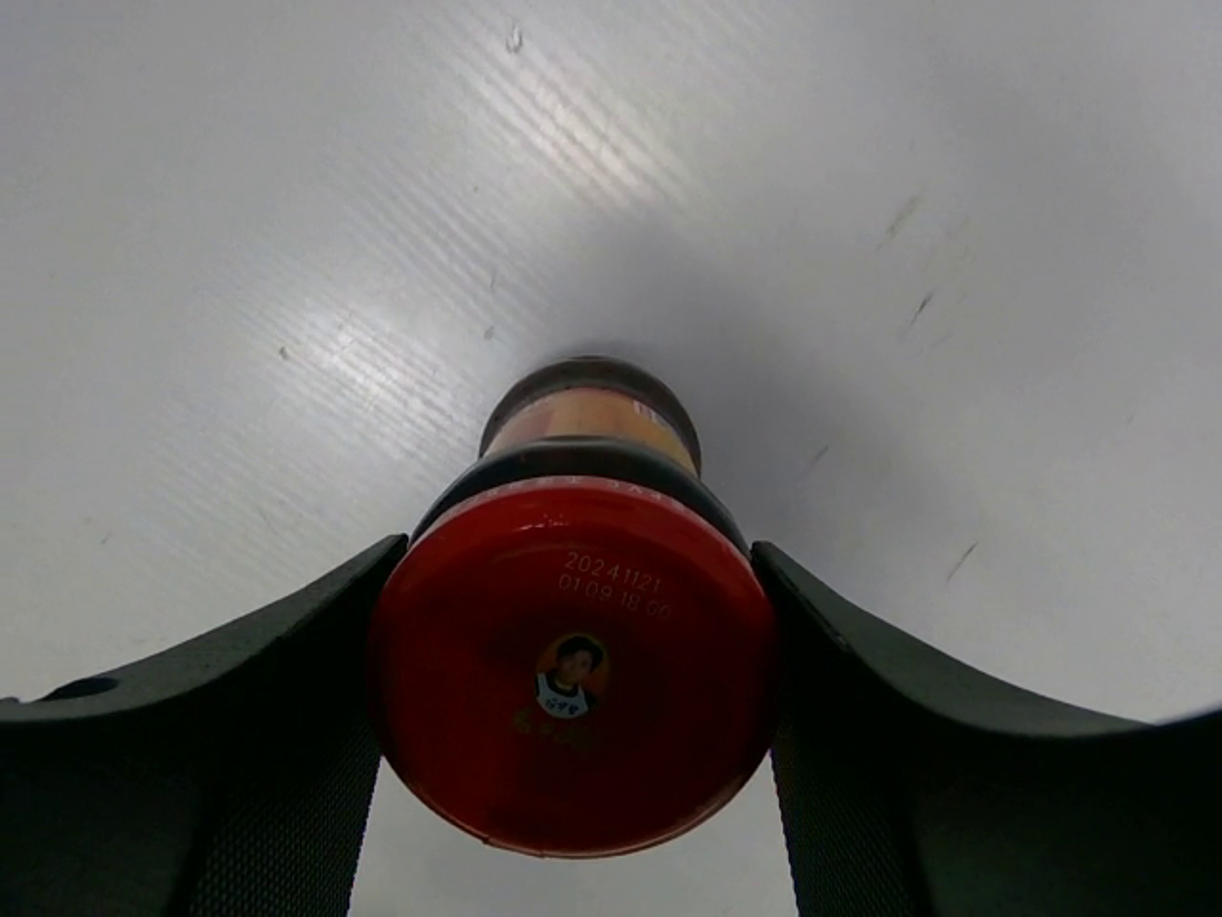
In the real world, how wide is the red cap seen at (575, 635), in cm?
6.0
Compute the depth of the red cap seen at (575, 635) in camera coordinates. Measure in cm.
10.8
